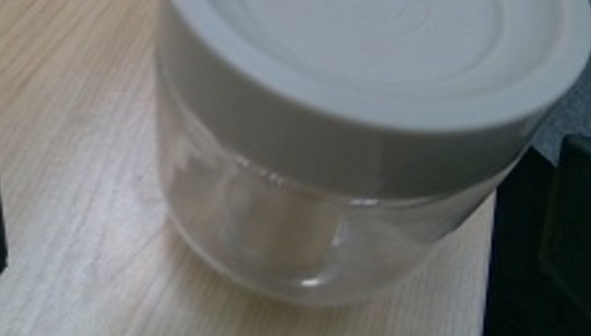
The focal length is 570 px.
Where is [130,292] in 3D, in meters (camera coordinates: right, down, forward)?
(-0.044, 0.033, 0.151)

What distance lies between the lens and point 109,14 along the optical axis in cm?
20.6

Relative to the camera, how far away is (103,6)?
208mm

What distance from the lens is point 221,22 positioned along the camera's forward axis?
8.9 cm

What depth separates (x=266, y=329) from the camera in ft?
0.501

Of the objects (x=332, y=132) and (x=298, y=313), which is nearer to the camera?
(x=332, y=132)

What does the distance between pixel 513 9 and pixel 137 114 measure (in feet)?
0.387

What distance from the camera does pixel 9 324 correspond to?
140 millimetres

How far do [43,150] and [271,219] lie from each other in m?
0.092

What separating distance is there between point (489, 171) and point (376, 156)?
22 millimetres

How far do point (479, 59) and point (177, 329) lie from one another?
9.8cm

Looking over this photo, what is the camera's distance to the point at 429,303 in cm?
16.6

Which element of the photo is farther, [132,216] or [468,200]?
[132,216]

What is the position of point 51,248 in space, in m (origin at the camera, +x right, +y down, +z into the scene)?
(-0.068, 0.022, 0.153)

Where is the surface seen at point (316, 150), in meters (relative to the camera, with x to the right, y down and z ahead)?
(0.003, -0.003, 0.090)

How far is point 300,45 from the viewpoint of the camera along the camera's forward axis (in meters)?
0.096

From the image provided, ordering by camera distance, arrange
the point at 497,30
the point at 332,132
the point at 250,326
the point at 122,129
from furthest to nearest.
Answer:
the point at 122,129, the point at 250,326, the point at 497,30, the point at 332,132

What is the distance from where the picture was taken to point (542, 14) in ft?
0.352

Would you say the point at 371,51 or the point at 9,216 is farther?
the point at 9,216

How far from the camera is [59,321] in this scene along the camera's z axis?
14.3cm

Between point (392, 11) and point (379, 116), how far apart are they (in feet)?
0.101

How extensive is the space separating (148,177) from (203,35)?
0.092 meters

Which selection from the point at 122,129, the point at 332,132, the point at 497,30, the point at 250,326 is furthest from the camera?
the point at 122,129
